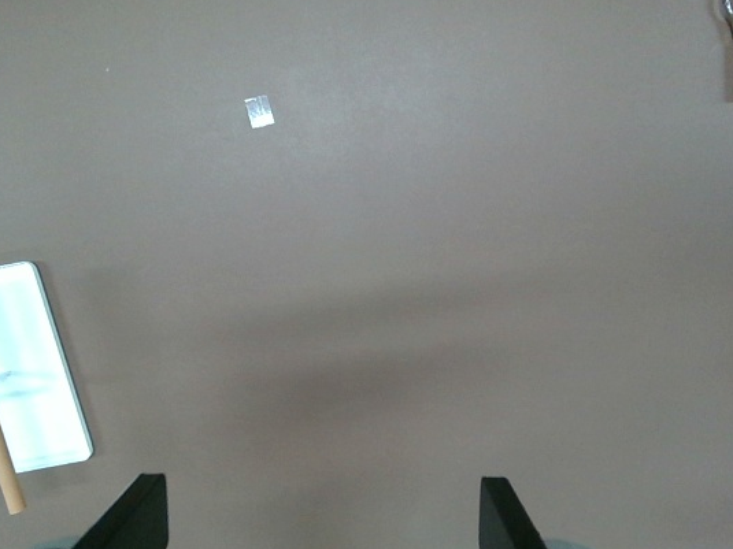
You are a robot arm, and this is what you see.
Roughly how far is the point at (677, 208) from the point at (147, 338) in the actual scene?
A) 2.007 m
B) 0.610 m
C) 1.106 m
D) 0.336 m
B)

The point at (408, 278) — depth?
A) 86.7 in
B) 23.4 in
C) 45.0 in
B)

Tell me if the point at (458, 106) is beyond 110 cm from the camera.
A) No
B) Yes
A)

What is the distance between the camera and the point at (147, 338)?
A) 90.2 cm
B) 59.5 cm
B)

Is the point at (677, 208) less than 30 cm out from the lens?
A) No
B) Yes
A)

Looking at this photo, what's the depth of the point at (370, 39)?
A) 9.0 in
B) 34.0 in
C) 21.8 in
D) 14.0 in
C)

